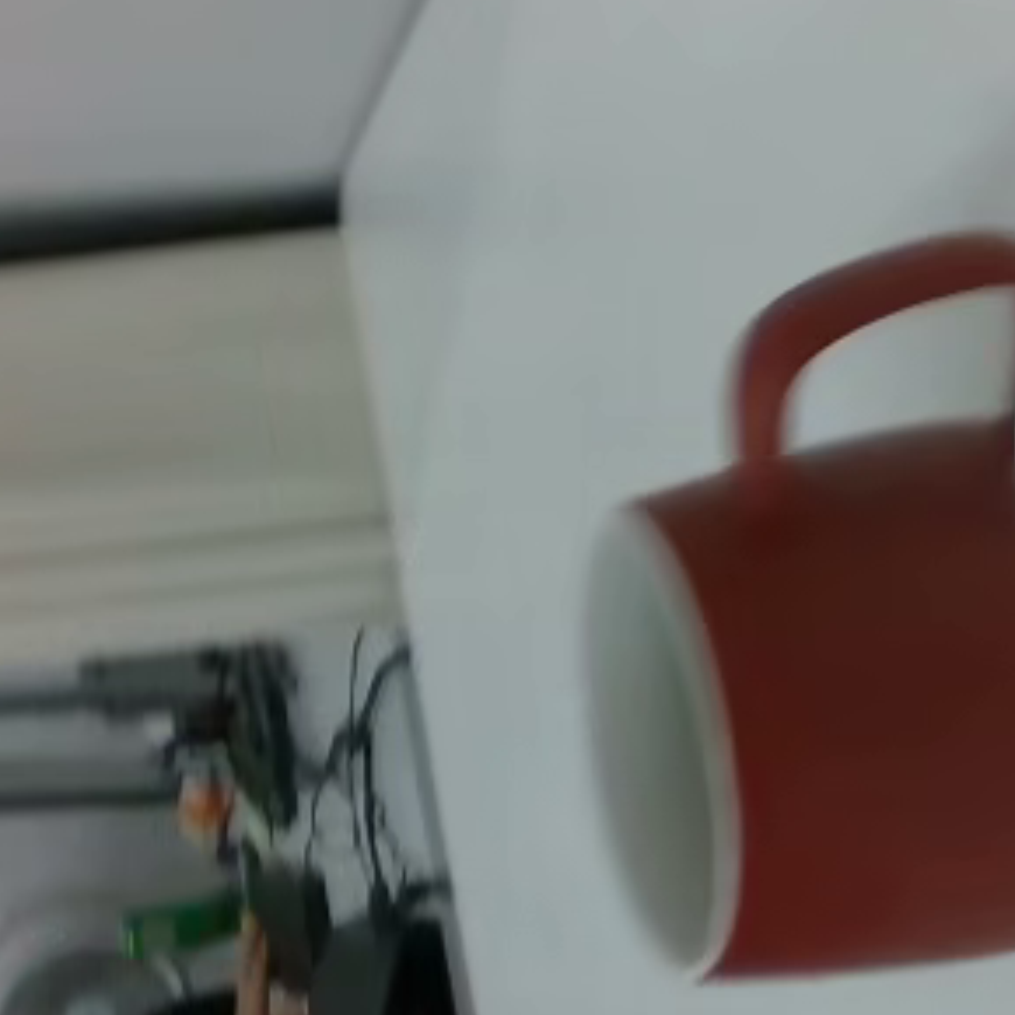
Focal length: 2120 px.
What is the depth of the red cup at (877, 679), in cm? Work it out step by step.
True size ≈ 10.8 cm
Edges: (763, 311), (962, 953)
Apparent size = √((962 − 763)² + (953 − 311)²) = 672 px
Distance = focal length × true size / apparent size = 2120 × 10.8 / 672 = 34.1 cm
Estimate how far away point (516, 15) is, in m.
0.652
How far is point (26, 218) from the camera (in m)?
0.937
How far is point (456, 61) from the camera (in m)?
0.724
